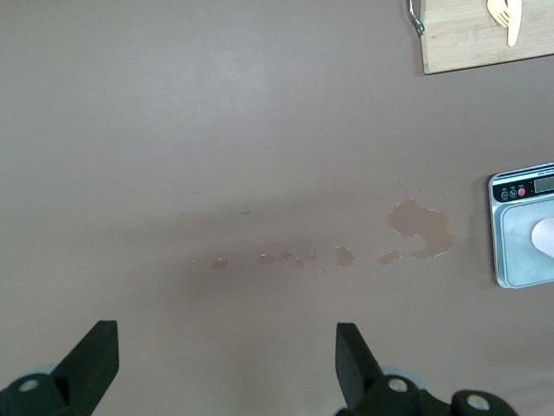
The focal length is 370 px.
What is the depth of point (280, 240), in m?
0.616
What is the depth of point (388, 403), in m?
0.097
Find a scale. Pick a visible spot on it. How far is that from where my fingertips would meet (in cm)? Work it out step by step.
Where the fingertips would meet: at (228, 331), depth ≈ 16.4 cm
Scale: at (521, 194), depth ≈ 60.6 cm
Forward = object depth - fingertip depth = 60.6 - 16.4 = 44.2 cm
Right of the fingertips ≈ 45.6 cm
Down from the fingertips ≈ -5.7 cm
Distance = √(forward² + right² + down²) = √(44.2² + 45.6² + (-5.7)²) = 63.8 cm
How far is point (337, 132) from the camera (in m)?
0.593
